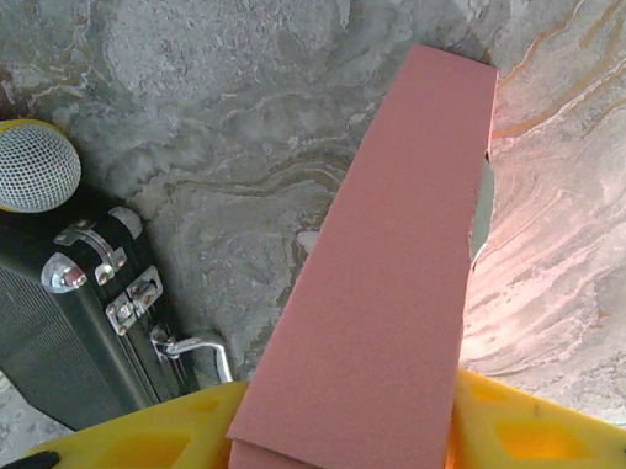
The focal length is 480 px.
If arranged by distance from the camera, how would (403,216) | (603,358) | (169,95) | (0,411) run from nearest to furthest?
1. (403,216)
2. (603,358)
3. (169,95)
4. (0,411)

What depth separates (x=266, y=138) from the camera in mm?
209

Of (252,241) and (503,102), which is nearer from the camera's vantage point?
(503,102)

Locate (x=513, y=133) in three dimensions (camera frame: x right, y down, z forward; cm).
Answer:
(6.6, -3.3, 15.4)

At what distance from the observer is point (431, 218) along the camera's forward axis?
9.9 centimetres

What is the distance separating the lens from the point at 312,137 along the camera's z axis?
7.75 inches

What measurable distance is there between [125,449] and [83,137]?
24.5 centimetres

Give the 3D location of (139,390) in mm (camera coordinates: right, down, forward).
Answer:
(-120, 109, 343)

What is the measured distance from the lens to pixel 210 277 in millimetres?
309

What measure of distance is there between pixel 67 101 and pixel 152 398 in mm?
213

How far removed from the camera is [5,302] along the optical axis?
1.044 feet

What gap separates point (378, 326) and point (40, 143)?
242 millimetres

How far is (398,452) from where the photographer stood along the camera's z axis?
6.8 cm

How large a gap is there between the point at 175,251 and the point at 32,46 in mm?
136

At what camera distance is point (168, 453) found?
0.074 metres

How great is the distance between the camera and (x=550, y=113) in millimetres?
144

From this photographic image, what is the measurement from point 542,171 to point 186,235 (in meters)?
0.204

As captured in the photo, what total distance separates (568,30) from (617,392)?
16.0 cm

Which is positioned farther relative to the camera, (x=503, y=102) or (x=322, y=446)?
(x=503, y=102)

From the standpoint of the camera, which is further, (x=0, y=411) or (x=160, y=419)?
(x=0, y=411)

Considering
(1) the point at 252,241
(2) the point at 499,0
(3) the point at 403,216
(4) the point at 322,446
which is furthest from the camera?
(1) the point at 252,241

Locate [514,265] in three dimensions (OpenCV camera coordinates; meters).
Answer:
(0.080, 0.012, 0.188)

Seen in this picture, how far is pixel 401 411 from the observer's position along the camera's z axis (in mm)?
72
